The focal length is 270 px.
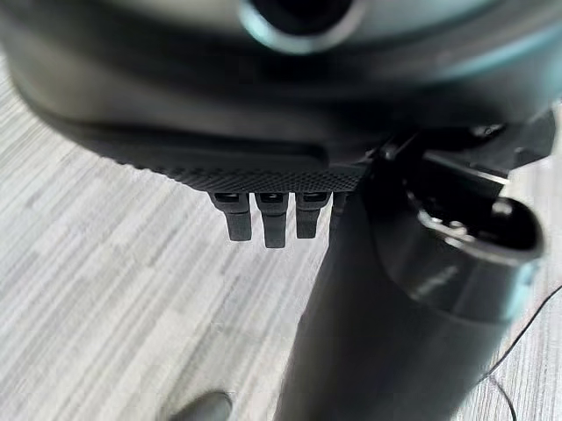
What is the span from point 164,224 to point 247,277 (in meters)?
0.229

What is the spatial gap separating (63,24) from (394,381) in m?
0.092

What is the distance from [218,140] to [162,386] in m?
0.616

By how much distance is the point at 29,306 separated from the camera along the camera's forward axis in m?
0.533

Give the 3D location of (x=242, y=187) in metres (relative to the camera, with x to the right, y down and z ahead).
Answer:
(-0.016, -0.011, 0.085)

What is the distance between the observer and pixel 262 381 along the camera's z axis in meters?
0.538

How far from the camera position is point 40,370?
0.499m

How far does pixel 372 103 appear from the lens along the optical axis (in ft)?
0.175

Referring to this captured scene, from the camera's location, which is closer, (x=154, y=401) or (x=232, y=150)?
(x=232, y=150)

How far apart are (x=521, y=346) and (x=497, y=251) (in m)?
0.813

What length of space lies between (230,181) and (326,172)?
29mm

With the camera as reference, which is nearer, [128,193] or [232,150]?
[232,150]

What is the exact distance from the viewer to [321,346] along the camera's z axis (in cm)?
7.5

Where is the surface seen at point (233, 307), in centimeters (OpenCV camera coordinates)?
(-13.0, 18.6, 57.5)

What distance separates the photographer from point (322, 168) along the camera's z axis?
71mm

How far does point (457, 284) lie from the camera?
50mm

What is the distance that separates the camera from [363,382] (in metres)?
0.065

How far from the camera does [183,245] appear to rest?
0.606m

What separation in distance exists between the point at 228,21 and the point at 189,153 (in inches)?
1.18

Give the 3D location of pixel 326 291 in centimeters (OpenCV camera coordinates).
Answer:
(0.9, 2.0, 7.7)

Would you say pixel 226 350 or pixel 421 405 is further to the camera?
pixel 226 350
